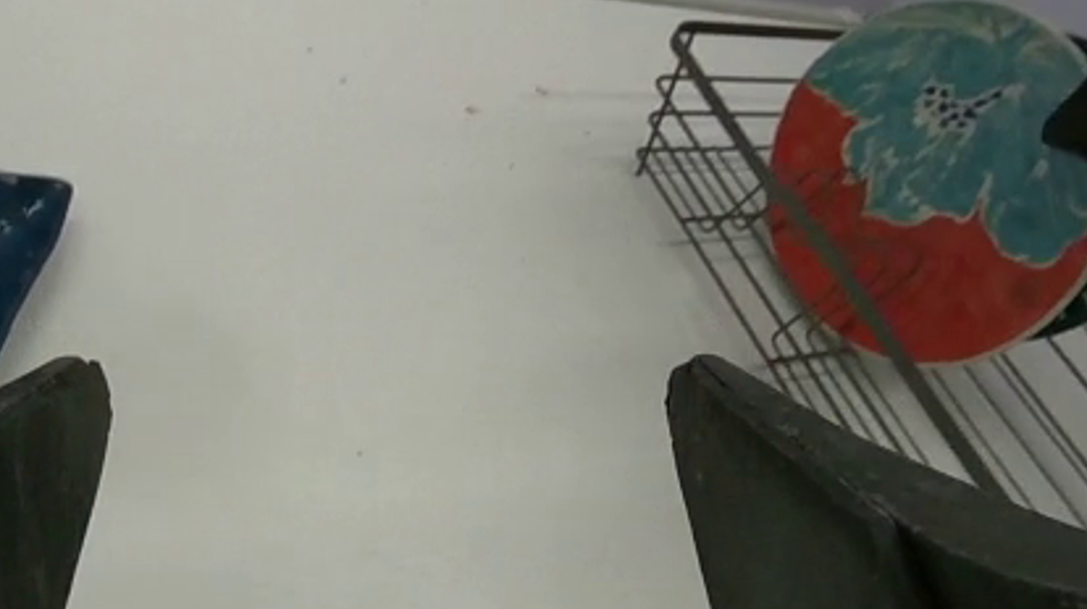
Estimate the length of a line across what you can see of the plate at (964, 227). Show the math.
Real size ≈ 20.3 cm
Opposite edges: (862, 24), (1067, 300)
Apparent size = √((1067 − 862)² + (300 − 24)²) = 344 px
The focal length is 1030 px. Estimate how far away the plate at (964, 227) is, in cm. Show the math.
Depth = focal length × real size / apparent size = 1030 × 20.3 / 344 = 60.8 cm
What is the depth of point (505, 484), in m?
0.498
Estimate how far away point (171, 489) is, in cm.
43.8
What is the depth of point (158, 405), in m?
0.460
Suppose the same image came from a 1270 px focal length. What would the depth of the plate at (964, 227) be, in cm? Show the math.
Depth = focal length × real size / apparent size = 1270 × 20.3 / 344 = 74.9 cm
